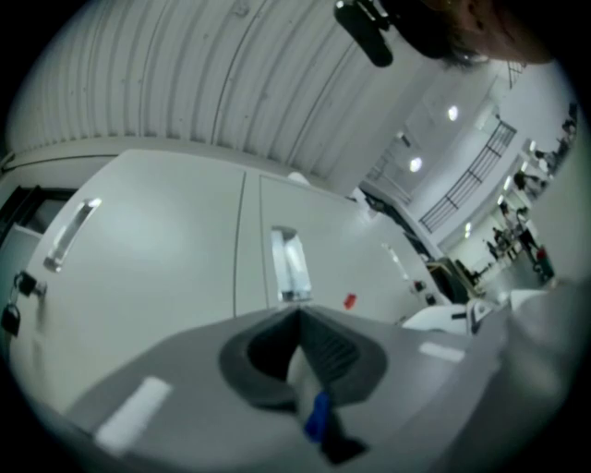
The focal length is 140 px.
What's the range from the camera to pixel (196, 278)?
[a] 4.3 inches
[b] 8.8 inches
[a] 4.3 inches
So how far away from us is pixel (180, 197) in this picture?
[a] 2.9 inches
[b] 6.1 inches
[b] 6.1 inches
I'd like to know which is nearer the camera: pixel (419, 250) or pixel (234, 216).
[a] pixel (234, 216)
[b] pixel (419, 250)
[a] pixel (234, 216)
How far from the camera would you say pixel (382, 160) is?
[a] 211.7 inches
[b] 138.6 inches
[b] 138.6 inches
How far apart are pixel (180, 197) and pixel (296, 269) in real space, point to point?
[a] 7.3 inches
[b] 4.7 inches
[a] 7.3 inches
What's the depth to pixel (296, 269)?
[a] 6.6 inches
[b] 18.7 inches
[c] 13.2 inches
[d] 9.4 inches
[a] 6.6 inches
